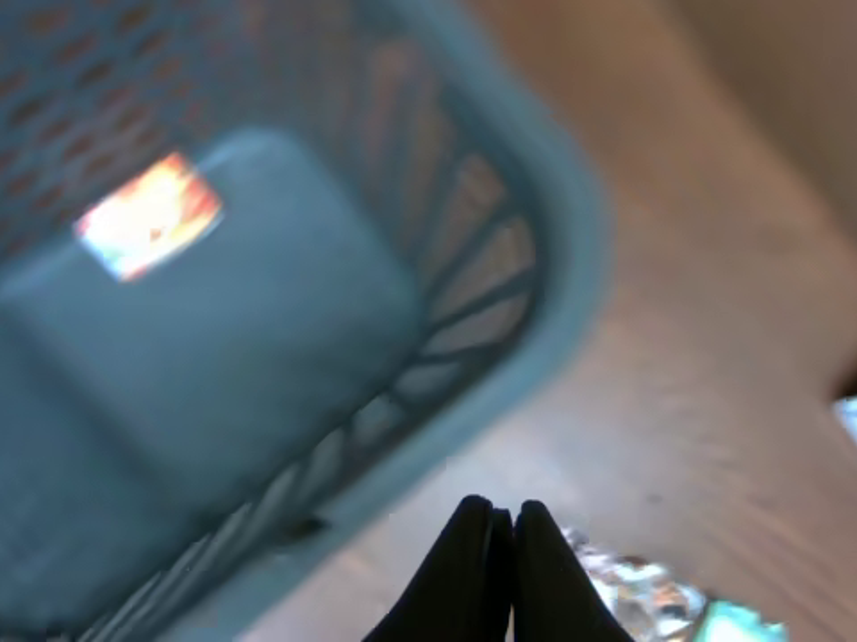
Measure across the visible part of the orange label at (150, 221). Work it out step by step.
Actual span ≈ 5.8 cm
Edge pixels: (125, 184), (173, 255)
Span in the image = √((173 - 125)² + (255 - 184)²) = 86 px
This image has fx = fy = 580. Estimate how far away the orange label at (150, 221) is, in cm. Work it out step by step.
Depth = focal length × actual span / span in the image = 580 × 5.8 / 86 = 39.1 cm
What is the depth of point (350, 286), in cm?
44.5
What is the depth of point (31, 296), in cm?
39.9
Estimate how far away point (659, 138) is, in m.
0.554
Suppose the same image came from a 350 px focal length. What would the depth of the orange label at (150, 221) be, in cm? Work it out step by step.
Depth = focal length × actual span / span in the image = 350 × 5.8 / 86 = 23.6 cm
